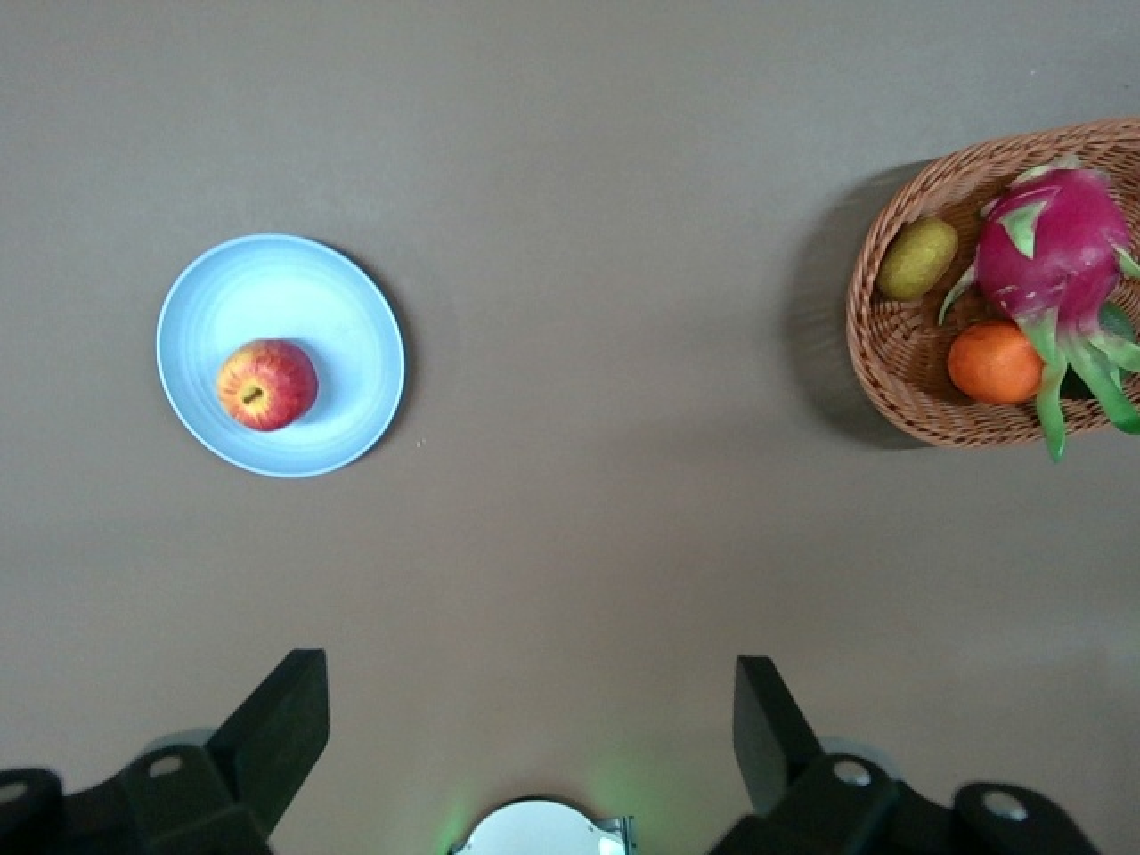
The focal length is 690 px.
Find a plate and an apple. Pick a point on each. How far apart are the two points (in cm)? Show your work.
Plate: pixel (339, 312), depth ≈ 57.6 cm
Apple: pixel (268, 383), depth ≈ 52.6 cm
Offset across the image ≈ 7.4 cm
Depth offset = 57.6 − 52.6 = 5.0 cm
Straight-line distance = √(offset across the image² + depth offset²) = √(7.4² + 5.0²) = 8.9 cm
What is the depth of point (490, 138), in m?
0.556
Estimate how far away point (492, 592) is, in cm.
65.2
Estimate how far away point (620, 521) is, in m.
0.643
